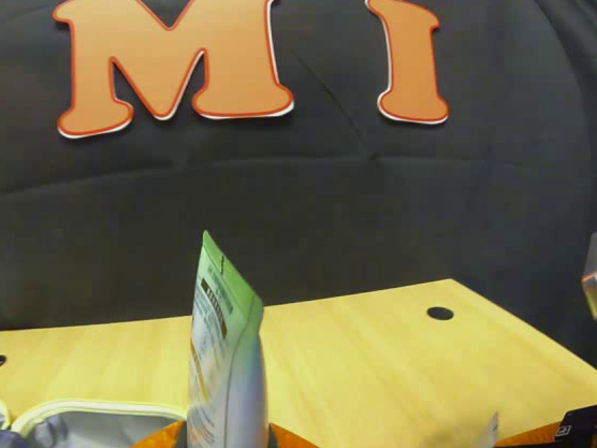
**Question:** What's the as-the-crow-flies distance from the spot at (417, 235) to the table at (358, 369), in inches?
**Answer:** roughly 14.1 inches

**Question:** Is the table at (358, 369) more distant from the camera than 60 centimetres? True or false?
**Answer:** false

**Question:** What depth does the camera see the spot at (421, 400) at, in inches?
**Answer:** roughly 15.4 inches

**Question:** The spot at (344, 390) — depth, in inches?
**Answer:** roughly 16.6 inches

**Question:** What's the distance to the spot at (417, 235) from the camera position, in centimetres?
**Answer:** roughly 70.7 centimetres

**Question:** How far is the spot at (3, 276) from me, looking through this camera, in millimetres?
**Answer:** roughly 496 millimetres

